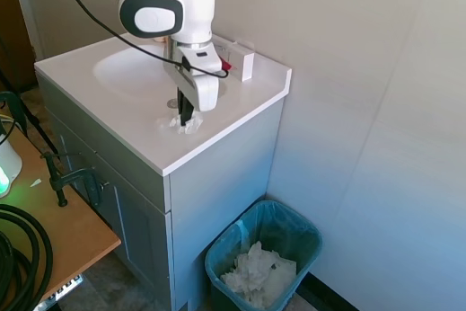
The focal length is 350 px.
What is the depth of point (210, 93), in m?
0.666
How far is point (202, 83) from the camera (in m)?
0.651
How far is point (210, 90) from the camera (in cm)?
66.4
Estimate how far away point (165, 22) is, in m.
0.607
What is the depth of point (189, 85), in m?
0.700
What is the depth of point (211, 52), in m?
0.667
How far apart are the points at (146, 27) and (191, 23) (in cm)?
8.3
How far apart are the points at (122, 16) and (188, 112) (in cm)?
26.8
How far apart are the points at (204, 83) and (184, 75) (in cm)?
7.5
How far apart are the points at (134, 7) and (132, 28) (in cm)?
3.9
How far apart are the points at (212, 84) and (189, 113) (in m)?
0.147
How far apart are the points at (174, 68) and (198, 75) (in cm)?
11.9
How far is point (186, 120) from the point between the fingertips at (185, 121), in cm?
1.3
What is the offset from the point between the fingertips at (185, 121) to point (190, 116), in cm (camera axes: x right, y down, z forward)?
1.3, -1.3, -1.7
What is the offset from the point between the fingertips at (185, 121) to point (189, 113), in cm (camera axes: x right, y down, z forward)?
1.2, -1.9, -2.5
